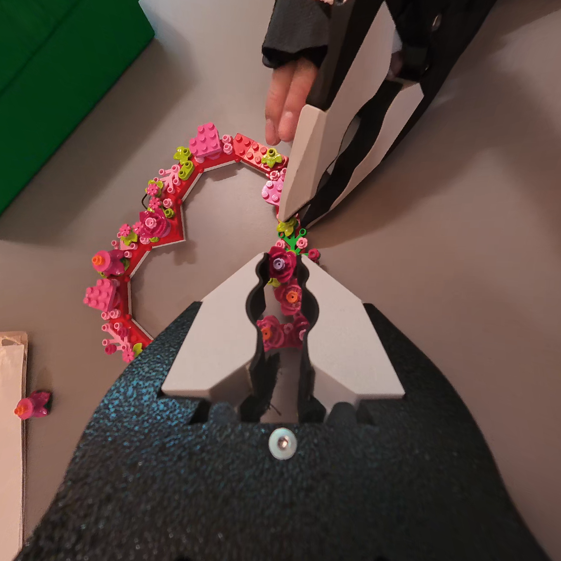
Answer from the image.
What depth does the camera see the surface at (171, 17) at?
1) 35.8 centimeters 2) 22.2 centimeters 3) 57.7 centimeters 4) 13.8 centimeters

2) 22.2 centimeters

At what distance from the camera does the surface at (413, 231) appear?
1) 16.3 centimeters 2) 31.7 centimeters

1) 16.3 centimeters

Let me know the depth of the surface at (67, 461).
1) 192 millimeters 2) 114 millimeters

1) 192 millimeters

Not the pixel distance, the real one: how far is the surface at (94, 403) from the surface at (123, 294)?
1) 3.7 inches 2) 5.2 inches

1) 3.7 inches

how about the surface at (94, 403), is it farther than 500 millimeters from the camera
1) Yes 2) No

2) No

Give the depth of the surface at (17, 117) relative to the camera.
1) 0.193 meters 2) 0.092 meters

1) 0.193 meters

